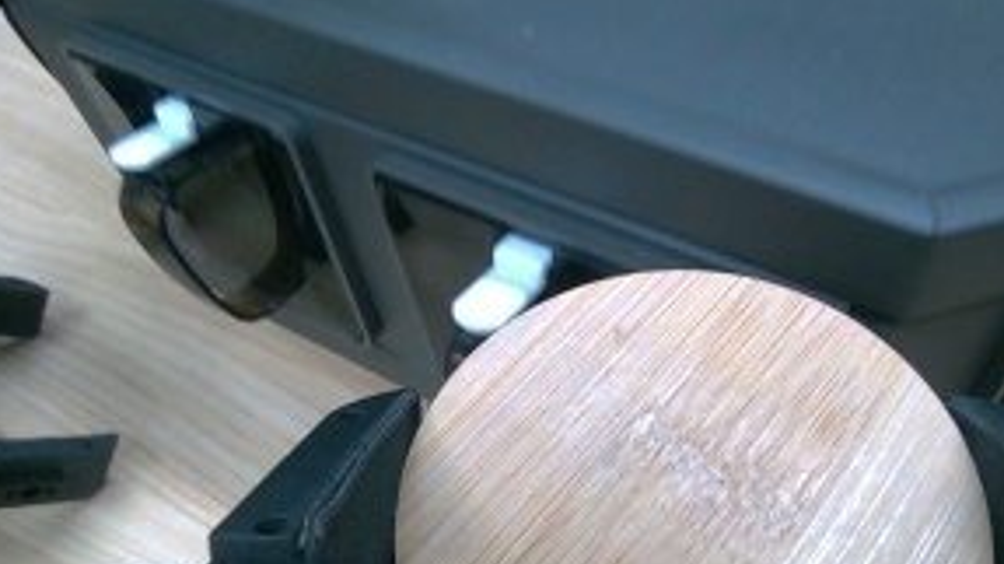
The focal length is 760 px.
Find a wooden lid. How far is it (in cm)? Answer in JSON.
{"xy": [694, 527], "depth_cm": 8.5}
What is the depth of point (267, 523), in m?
0.068
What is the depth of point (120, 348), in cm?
30.1
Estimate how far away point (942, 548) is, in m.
0.084
